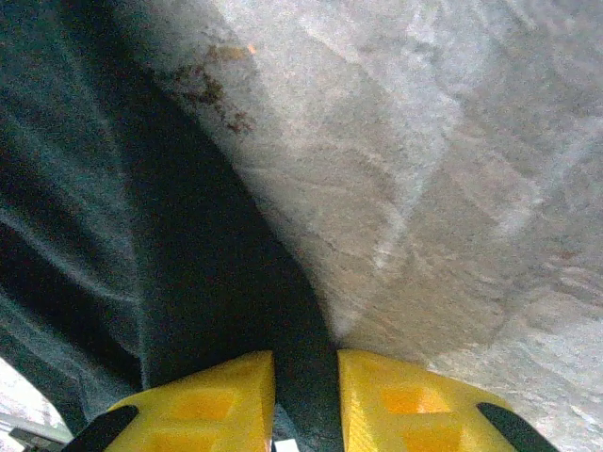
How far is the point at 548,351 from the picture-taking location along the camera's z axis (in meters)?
0.07

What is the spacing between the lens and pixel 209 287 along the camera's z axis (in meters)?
0.08

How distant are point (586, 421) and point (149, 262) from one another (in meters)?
0.09

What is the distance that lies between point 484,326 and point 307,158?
0.04 m

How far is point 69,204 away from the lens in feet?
0.28

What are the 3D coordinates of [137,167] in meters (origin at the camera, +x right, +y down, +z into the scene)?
(-0.028, -0.010, 0.063)

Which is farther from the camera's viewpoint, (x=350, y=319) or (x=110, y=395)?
(x=110, y=395)

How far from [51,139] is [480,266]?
8.3 cm

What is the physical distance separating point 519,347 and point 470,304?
0.52 inches

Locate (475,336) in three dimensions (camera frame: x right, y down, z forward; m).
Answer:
(0.033, 0.021, 0.070)

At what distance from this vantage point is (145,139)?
62 millimetres

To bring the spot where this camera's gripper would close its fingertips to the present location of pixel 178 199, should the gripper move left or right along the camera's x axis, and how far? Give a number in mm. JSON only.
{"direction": "left", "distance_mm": 24}

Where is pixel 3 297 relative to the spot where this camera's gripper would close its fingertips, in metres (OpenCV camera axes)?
(-0.093, -0.014, 0.018)

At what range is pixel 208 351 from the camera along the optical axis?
83 mm

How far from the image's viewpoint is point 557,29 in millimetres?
39

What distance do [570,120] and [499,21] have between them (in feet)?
0.05

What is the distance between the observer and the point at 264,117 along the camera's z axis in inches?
2.31

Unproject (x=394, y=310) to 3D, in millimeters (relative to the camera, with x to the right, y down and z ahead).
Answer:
(18, 17, 74)

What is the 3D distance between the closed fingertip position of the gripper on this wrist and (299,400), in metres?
0.01

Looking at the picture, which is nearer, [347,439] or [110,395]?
[347,439]

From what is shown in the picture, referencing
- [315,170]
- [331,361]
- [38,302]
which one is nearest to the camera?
[315,170]

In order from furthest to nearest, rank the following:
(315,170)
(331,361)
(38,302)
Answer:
(38,302) > (331,361) > (315,170)

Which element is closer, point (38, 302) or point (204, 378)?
point (204, 378)

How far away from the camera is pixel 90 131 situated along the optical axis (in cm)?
6.8

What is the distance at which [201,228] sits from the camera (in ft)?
0.23

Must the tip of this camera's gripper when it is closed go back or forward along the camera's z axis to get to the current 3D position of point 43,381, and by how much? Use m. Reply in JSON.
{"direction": "forward", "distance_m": 0.087}
